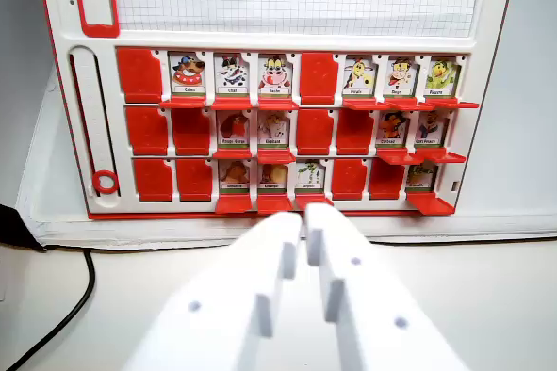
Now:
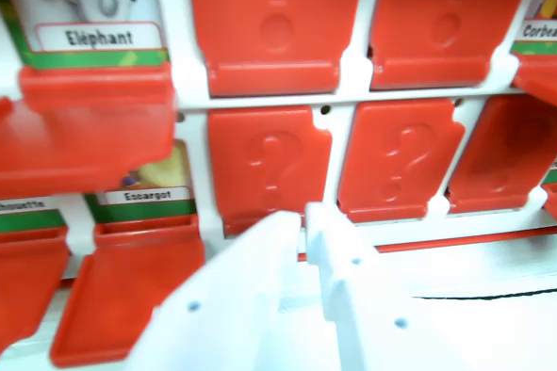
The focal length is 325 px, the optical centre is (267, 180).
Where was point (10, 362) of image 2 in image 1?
[209, 251]
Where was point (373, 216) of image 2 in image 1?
[343, 196]
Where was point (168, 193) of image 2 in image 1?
[277, 185]
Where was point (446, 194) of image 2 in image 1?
[367, 191]
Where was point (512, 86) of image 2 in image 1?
[376, 155]
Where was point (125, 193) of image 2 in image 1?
[265, 184]
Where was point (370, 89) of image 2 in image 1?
[337, 154]
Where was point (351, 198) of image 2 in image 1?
[335, 189]
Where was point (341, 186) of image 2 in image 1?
[332, 184]
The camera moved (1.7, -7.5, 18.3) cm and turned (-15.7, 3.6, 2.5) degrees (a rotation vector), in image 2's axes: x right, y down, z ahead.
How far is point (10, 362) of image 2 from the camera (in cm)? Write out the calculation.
Match in image 1: (209, 251)
Lens distortion: small
Without the rotation = (209, 251) rotated by (15.7, -3.6, -2.5) degrees = (190, 164)
Disparity in y = 164 - 362 = -198 px
Pixels from centre = 164 - 180 = -16 px
Depth = (focal length × move down - pixels from centre × move ahead) / disparity = (325 × (-7.5) - (-16) × 18.3) / (-198) = (-2437.5 - (-292.8)) / (-198) = -2144.7 / (-198) = 10.8 cm
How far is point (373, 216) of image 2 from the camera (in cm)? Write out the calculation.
Match in image 1: (343, 196)
Lens distortion: small
Without the rotation = (343, 196) rotated by (15.7, -3.6, -2.5) degrees = (322, 103)
Disparity in y = 103 - 216 = -113 px
Pixels from centre = 103 - 180 = -77 px
Depth = (focal length × move down - pixels from centre × move ahead) / disparity = (325 × (-7.5) - (-77) × 18.3) / (-113) = (-2437.5 - (-1409.1)) / (-113) = -1028.4 / (-113) = 9.1 cm
